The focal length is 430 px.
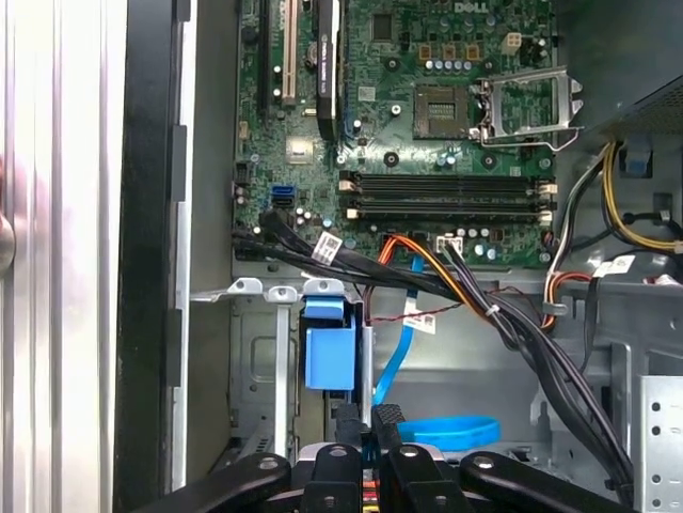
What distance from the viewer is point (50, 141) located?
34.8cm

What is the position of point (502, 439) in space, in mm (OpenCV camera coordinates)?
(130, 142, 335)

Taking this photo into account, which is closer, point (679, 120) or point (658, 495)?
point (658, 495)

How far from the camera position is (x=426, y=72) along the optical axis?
12.89 inches

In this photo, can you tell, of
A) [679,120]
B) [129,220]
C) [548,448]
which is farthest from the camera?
[548,448]

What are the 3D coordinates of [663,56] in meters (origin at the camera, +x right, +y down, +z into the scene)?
(0.172, -0.109, 0.222)

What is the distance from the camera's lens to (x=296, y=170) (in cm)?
32.6

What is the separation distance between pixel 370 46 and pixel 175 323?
0.265 m

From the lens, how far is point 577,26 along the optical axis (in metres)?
0.305

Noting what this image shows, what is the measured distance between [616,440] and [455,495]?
172 millimetres

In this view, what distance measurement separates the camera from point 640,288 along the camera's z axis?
21.8cm

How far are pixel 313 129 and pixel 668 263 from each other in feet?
0.947

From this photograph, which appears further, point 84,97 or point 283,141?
point 84,97

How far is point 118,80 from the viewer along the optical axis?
1.146 feet

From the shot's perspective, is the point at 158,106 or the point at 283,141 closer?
the point at 158,106

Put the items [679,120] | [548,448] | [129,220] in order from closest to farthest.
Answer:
[129,220]
[679,120]
[548,448]

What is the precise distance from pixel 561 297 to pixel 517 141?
0.121m

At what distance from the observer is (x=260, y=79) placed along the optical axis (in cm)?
32.4

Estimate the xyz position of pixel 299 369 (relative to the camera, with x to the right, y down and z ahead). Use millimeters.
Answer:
(-17, 48, 188)

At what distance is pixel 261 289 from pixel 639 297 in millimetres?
200

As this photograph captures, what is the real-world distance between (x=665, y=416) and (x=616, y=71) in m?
0.205

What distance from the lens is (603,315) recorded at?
259 millimetres

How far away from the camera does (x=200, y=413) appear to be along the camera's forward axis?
252mm
